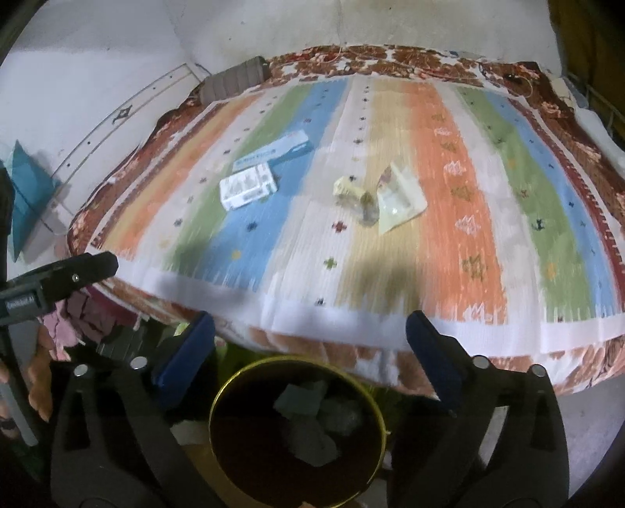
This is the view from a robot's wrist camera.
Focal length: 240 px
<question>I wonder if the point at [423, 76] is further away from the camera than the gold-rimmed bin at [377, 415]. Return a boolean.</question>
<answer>True</answer>
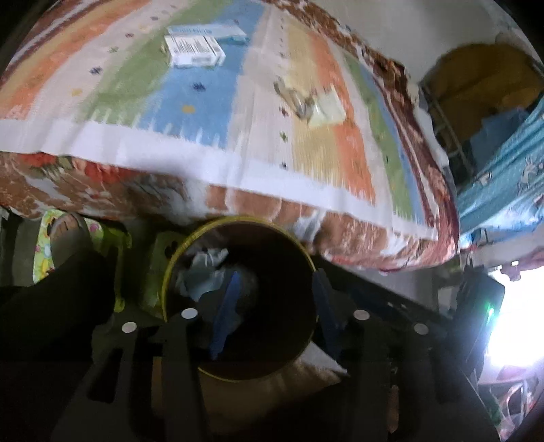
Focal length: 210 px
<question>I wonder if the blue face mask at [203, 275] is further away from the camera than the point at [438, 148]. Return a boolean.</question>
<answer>False</answer>
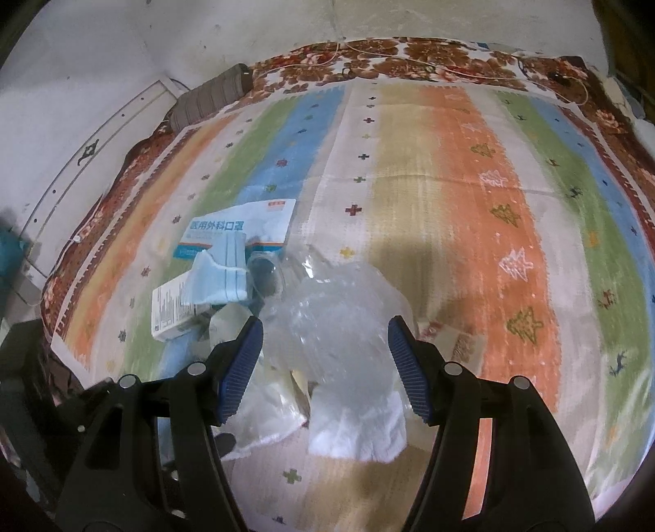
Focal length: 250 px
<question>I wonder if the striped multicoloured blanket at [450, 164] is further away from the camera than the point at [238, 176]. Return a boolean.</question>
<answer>False</answer>
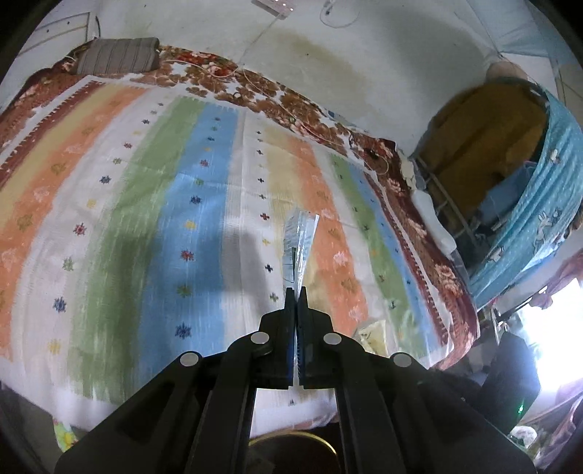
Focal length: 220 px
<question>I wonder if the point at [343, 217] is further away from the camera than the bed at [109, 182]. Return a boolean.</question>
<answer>True</answer>
